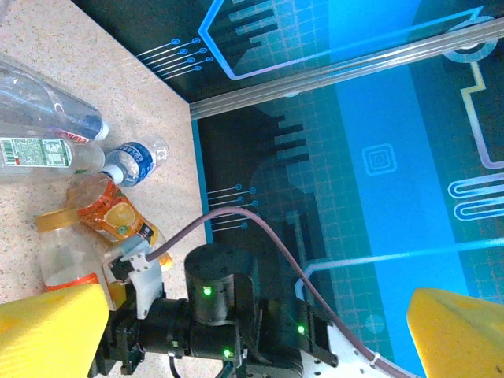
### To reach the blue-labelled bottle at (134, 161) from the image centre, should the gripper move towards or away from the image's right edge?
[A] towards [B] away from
B

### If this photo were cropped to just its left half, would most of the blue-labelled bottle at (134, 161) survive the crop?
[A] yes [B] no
A

